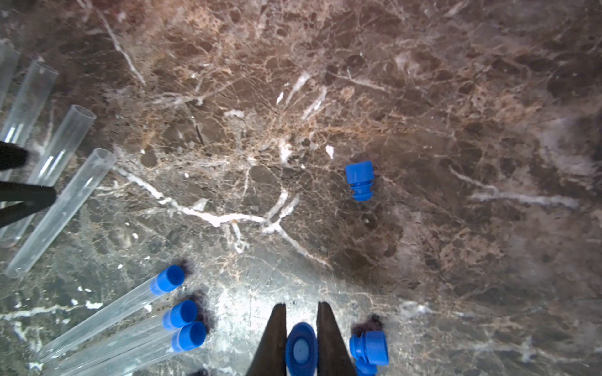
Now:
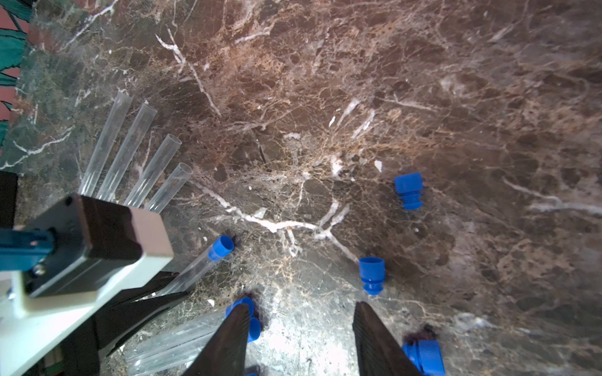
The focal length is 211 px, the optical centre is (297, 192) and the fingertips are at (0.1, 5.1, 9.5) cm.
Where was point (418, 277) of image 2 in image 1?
[367, 268]
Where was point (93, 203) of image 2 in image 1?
out of view
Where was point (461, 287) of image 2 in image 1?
[406, 277]
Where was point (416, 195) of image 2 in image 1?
[366, 185]
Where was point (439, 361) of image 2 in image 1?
[383, 350]
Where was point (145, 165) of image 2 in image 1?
[47, 145]
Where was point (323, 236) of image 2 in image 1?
[272, 229]
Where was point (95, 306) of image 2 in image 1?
out of view
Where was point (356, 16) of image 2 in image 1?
out of view
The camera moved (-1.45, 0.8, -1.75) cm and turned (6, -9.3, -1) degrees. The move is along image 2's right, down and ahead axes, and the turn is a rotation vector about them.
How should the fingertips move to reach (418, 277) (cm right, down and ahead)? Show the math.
Match in image 1: (367, 268)
Lens distortion: small
Without the rotation = (367, 268) rotated by (-6, 9.3, 1) degrees = (410, 303)
Parallax in y = 303 - 277 = 26 px
Pixels from centre = 303 - 192 = 111 px
Depth = (focal length · move down - pixels from centre · move ahead) / parallax = (211 · 0.8 - 111 · (-1.75)) / 26 = (168.8 - (-194.25)) / 26 = 363.05 / 26 = 14.0 cm
Right of the camera ≈ 8.0 cm
Down from the camera ≈ 5.2 cm
Offset = (right, down, depth) - fingertips = (8.0, 5.2, 14.0) - (0.1, 5.1, 9.5) = (7.9, 0.1, 4.5) cm
Is that point where the fingertips would close? no
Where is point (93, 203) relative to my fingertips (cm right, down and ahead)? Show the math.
Match in image 1: out of view, so can't triangulate
Estimated depth ≈ 9.3 cm
Right of the camera = (x - centre x) · depth / focal length = (93 - 297) · 9.3 / 211 = -9.0 cm
Down from the camera = (y - centre y) · depth / focal length = (203 - 192) · 9.3 / 211 = 0.5 cm
Offset = (right, down, depth) - fingertips = (-9.0, 0.5, 9.3) - (0.1, 5.1, 9.5) = (-9.1, -4.6, -0.2) cm
Is that point where the fingertips would close? no
